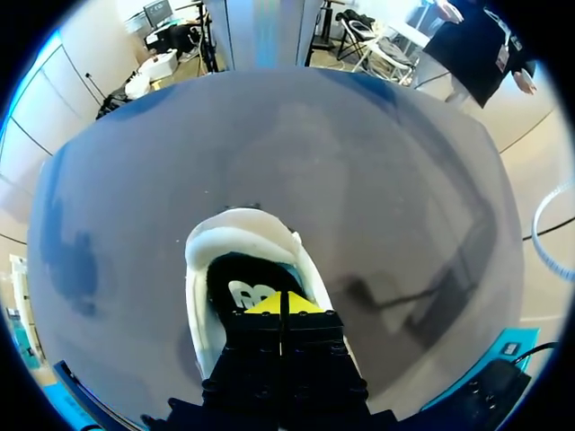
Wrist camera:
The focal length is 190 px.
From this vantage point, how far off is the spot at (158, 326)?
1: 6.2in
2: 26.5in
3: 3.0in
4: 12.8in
1
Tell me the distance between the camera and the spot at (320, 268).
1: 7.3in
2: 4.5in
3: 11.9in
1
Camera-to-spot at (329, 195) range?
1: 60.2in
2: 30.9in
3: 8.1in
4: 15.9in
3
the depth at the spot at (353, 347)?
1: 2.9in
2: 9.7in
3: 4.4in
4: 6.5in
4
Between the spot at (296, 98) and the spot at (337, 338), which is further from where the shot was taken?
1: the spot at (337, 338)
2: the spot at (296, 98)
2
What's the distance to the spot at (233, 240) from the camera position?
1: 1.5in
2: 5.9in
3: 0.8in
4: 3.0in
4
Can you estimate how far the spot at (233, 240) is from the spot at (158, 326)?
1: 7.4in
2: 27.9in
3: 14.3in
1
